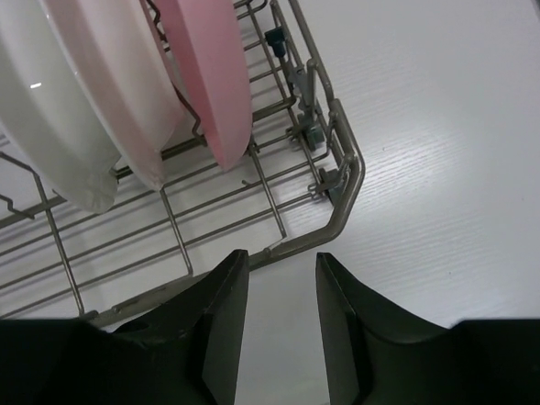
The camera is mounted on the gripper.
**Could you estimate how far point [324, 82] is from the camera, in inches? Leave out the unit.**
7.4

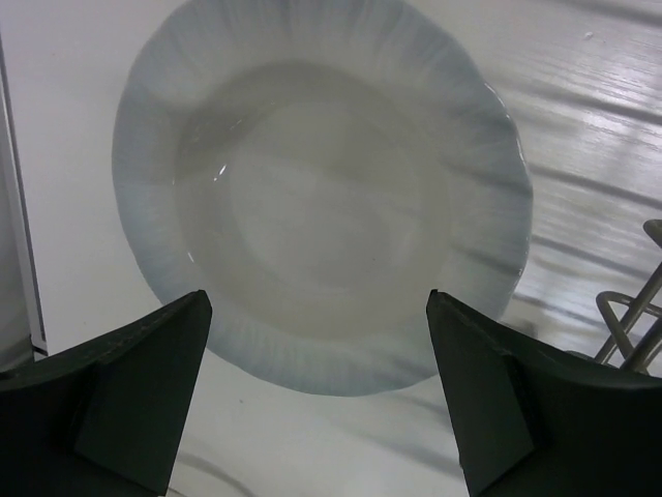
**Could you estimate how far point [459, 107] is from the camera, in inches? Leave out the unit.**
6.4

